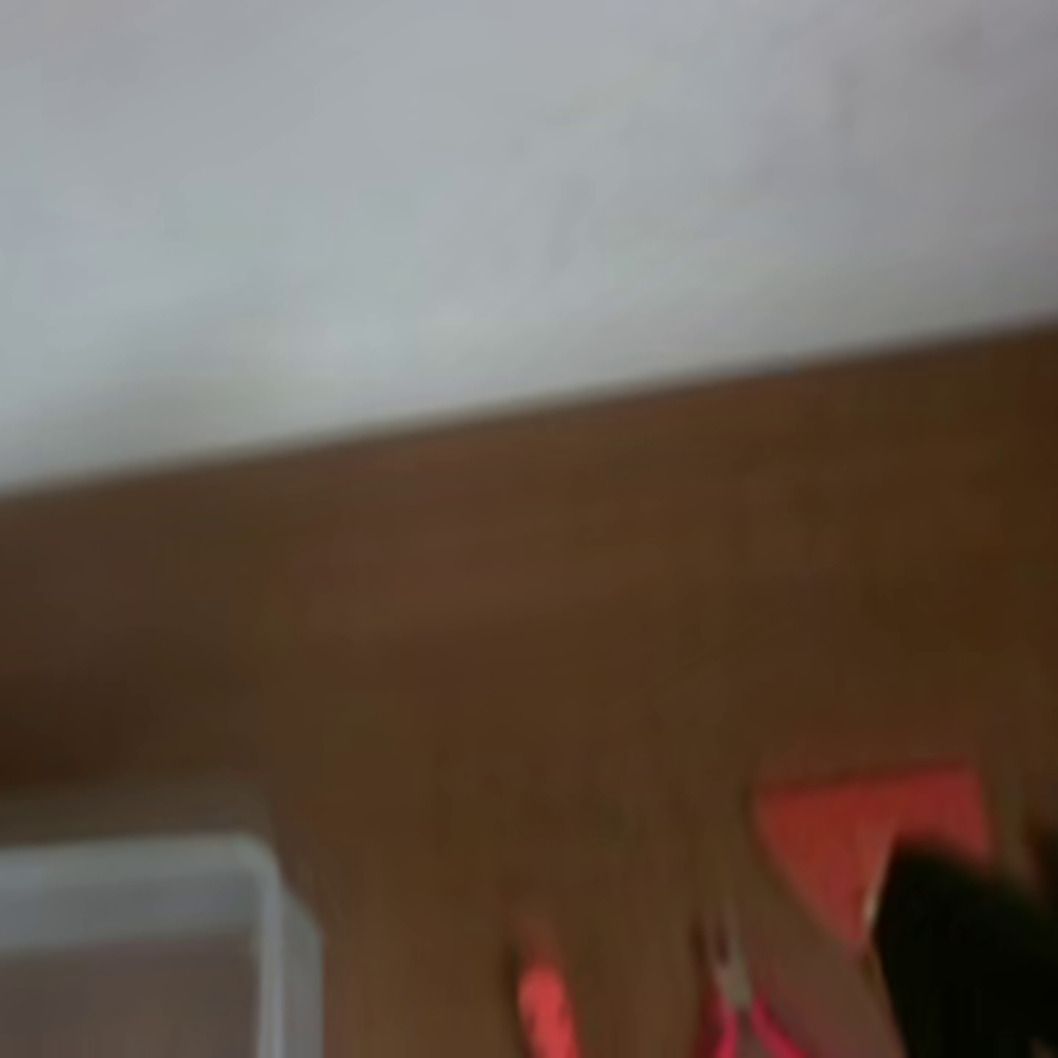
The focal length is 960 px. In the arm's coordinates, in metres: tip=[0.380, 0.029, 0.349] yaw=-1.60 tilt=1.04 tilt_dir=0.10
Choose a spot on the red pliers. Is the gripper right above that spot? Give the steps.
Red pliers: at (733, 1003)
Where the gripper would land: below the image
Offset right in the image ≈ 0.058 m
Offset up in the image ≈ 0.036 m
Image right, in the arm's axes = (cos(yaw), sin(yaw)) = (cos(-1.60), sin(-1.60)) = (-0.029, -1.000)
Image up, in the arm's axes = (-sin(yaw), cos(yaw)) = (1.000, -0.029)
Move = offset right * image right + offset up * image up = 0.058 * (-0.029, -1.000) + 0.036 * (1.000, -0.029) = (0.034, -0.059) m
New position = tip + move = (0.380, 0.029) + (0.034, -0.059) = (0.414, -0.030) m
Length of the move = sqrt(0.034^2 + (-0.059)^2) = 0.068 m
Lined up (within 0.02 m)? 0.068 >= 0.02, so no
